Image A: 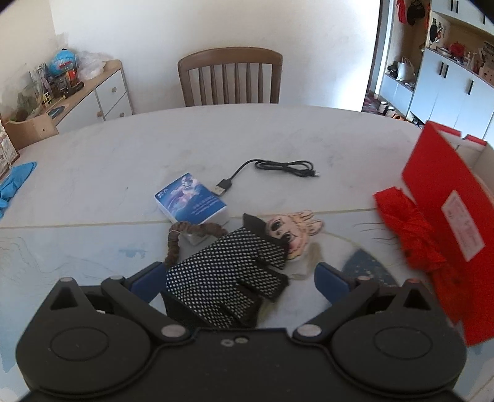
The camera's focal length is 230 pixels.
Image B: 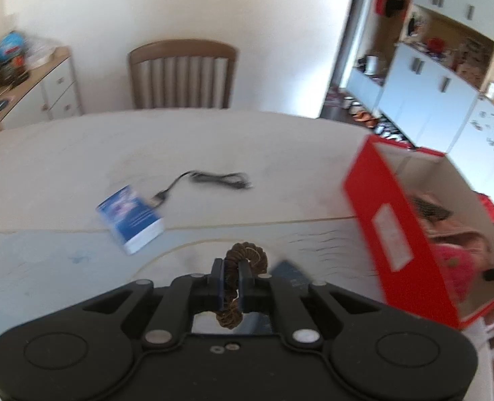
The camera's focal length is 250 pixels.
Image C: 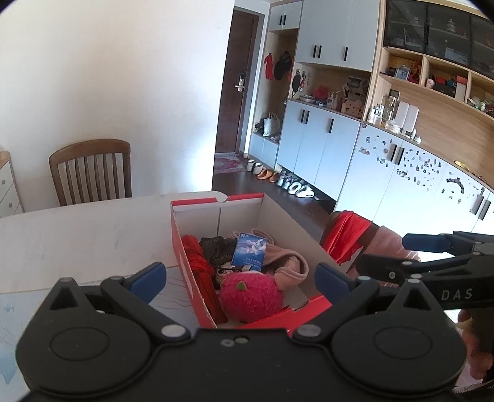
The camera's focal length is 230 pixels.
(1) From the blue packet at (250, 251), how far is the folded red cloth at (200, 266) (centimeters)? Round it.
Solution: Approx. 9 centimetres.
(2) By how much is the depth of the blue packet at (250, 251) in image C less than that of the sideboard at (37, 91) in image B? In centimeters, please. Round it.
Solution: 18 centimetres.
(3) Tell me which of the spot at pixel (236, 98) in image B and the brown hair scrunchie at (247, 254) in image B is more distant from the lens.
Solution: The spot at pixel (236, 98) in image B.
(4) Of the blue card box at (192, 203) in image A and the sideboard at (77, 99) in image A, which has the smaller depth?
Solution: The blue card box.
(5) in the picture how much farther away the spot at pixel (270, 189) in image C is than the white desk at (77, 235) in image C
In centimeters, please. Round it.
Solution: Approx. 209 centimetres.
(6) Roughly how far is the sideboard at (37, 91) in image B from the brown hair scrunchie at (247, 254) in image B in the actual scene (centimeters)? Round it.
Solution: Approx. 92 centimetres.
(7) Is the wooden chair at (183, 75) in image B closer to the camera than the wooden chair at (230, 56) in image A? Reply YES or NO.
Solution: NO.
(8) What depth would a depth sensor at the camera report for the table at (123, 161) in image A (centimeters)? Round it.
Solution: Approx. 34 centimetres.
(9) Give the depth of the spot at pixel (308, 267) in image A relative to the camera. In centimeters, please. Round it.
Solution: Approx. 22 centimetres.
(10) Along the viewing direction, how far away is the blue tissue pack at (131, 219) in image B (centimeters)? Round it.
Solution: Approx. 27 centimetres.
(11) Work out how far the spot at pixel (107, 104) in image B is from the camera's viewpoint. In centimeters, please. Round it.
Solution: Approx. 103 centimetres.
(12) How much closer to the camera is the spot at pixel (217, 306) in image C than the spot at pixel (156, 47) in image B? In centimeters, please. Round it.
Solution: 49 centimetres.
